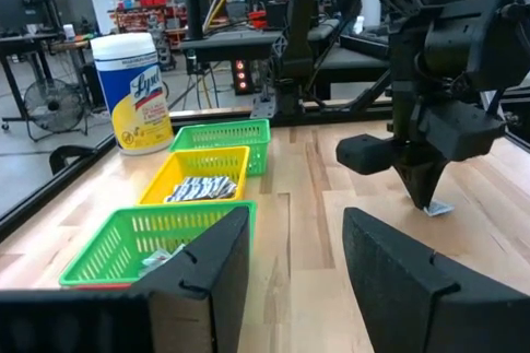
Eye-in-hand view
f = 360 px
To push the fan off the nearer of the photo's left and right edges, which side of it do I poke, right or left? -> right
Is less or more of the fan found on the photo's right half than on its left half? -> less
